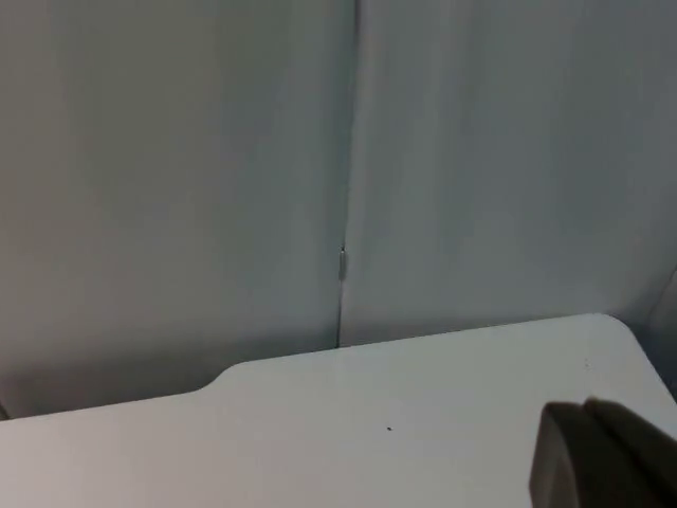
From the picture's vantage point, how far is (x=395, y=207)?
0.650 m

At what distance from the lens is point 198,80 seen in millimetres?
521

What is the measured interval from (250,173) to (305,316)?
0.219 meters

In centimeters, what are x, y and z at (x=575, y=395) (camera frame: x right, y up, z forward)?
(27.0, -13.9, 73.6)

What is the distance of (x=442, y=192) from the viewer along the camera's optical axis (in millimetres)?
644

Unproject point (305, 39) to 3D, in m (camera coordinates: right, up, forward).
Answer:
(-0.025, 0.184, 0.512)

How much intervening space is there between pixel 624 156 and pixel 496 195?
129mm

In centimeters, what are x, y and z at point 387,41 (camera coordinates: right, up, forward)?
(4.1, 18.6, 52.3)

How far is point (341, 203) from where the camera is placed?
2.087 feet

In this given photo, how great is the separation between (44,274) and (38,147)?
15.3cm

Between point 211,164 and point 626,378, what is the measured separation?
1.734ft

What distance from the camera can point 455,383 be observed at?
74.3 centimetres

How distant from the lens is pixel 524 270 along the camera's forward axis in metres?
0.750

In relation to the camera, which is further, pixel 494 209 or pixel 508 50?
pixel 494 209

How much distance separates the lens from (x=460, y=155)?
24.23 inches

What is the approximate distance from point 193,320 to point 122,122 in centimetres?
26.0

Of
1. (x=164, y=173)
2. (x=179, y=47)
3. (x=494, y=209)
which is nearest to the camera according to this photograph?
(x=179, y=47)

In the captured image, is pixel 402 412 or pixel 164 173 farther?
pixel 402 412

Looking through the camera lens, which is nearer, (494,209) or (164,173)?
(164,173)

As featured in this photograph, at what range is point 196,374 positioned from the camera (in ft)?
2.607

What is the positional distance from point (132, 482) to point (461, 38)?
0.520 m

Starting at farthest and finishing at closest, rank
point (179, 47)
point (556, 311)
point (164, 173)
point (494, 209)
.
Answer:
point (556, 311) → point (494, 209) → point (164, 173) → point (179, 47)

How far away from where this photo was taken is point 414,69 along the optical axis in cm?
54.4
